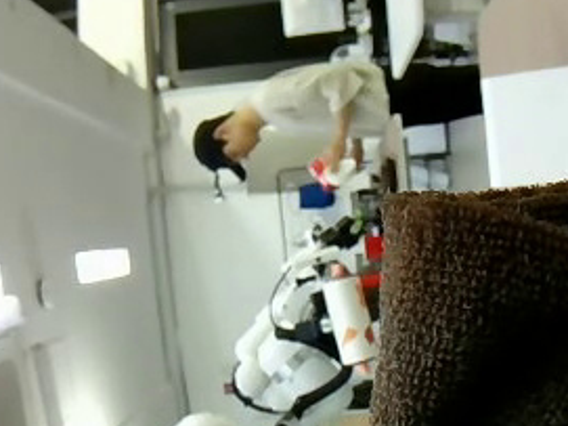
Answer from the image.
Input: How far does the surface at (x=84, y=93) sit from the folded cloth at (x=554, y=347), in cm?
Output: They're about 465.3 cm apart.
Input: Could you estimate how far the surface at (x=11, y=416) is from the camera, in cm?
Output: 299.0 cm, roughly.
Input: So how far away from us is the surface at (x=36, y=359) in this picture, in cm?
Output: Approximately 333.6 cm.
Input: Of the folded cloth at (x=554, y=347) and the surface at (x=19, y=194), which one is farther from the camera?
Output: The surface at (x=19, y=194) is further away.
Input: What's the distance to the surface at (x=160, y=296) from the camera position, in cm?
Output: Roughly 539.3 cm.
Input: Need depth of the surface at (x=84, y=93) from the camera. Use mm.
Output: 4534 mm, roughly.
